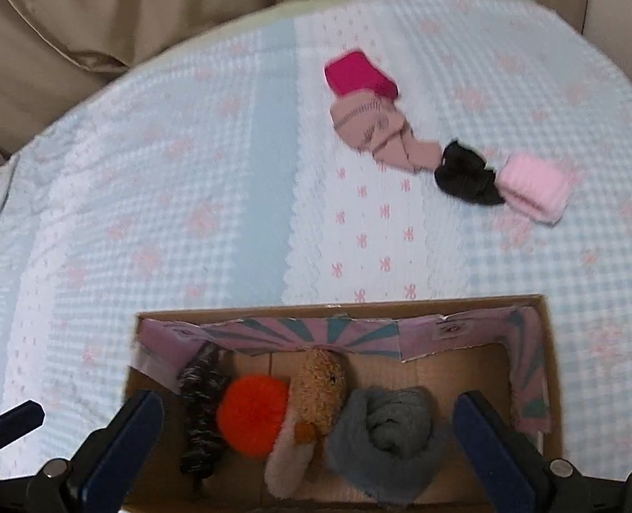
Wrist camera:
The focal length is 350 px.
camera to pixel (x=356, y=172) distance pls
~383mm
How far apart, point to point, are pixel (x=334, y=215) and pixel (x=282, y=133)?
~157mm
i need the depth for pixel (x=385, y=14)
~515mm
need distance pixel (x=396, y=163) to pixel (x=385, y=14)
~382mm
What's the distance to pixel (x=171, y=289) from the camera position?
~386mm
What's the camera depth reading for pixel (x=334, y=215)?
~367mm
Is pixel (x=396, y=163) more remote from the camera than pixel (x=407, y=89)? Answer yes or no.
no
